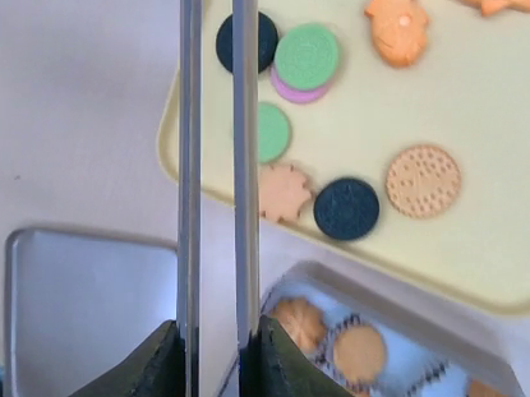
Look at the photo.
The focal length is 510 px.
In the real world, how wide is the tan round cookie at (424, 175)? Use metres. 0.048 m
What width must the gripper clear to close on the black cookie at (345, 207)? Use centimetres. Around 4.5 cm, I'd say.
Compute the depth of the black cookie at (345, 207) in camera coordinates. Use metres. Depth: 0.355 m.
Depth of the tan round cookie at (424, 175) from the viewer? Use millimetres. Around 337 mm.
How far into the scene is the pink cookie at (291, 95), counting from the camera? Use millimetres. Estimated at 358 mm.
